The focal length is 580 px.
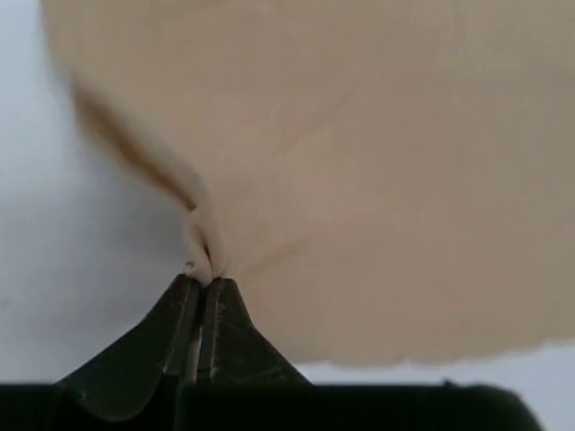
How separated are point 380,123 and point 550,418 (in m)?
0.206

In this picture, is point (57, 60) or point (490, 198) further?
point (490, 198)

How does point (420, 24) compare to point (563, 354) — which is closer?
point (420, 24)

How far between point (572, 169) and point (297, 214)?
0.136 meters

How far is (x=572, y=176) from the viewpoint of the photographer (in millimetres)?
289

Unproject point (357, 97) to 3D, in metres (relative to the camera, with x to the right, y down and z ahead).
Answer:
(0.029, -0.050, 0.251)

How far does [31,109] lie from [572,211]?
0.256m

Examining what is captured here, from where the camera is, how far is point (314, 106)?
0.810 ft

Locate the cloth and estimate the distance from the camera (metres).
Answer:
(383,103), 0.255 metres

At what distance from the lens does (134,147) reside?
23.7cm

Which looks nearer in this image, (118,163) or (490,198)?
(118,163)

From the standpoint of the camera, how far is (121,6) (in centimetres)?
22.1

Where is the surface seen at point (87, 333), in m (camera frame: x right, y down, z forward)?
(-0.093, 0.055, 0.259)

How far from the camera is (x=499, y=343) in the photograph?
0.311 meters

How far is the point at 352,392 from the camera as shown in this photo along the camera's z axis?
3.4 centimetres

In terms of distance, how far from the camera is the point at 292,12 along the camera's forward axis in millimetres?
235

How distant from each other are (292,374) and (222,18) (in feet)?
0.593

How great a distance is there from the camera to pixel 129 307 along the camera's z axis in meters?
0.261
